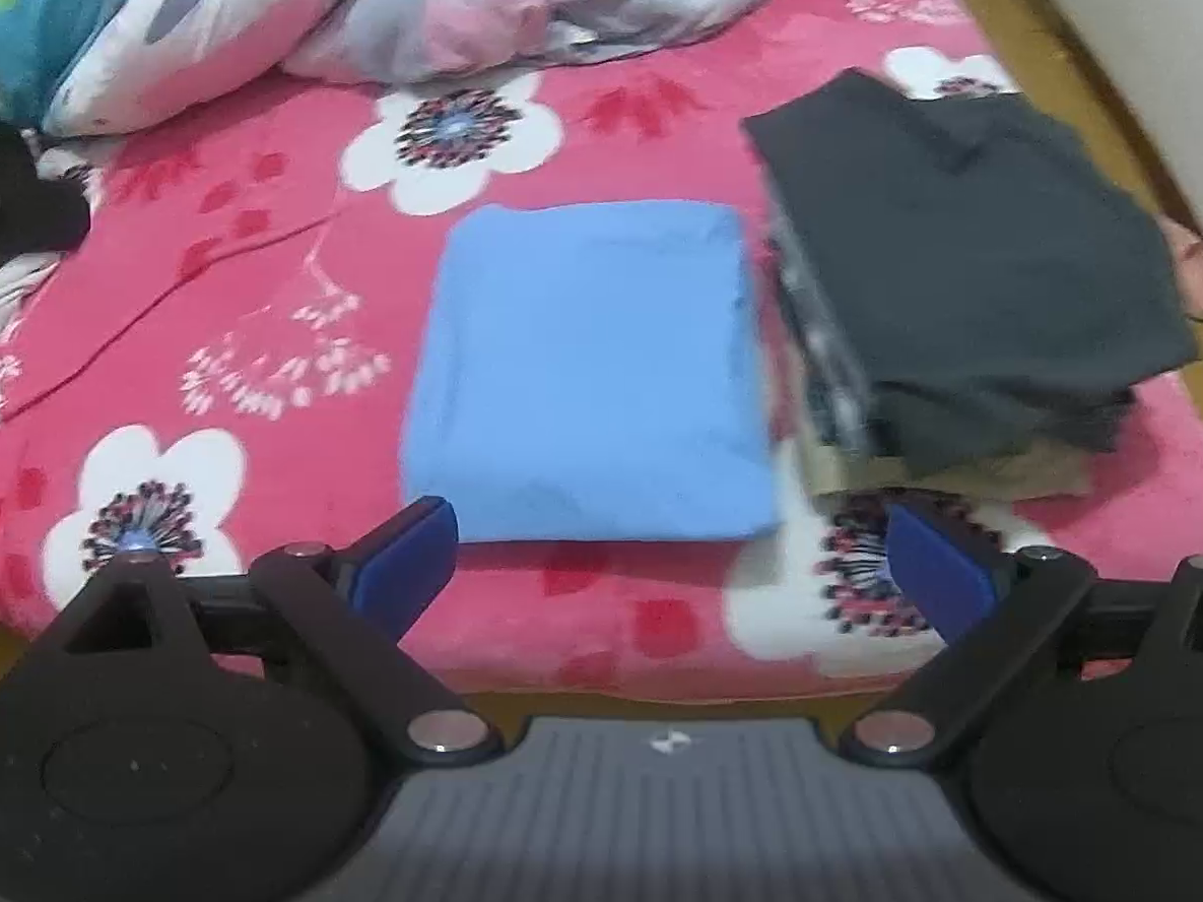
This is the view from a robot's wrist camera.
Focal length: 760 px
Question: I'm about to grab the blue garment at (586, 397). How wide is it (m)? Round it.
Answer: ~0.24 m.

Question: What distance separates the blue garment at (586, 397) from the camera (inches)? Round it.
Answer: ~20 in.

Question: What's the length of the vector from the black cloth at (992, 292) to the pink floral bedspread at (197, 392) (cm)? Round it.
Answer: ~65 cm.

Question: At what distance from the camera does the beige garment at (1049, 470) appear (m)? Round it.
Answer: ~0.51 m.

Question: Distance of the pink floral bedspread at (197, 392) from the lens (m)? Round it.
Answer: ~0.60 m.

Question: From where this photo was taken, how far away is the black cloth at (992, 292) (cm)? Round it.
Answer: ~43 cm.

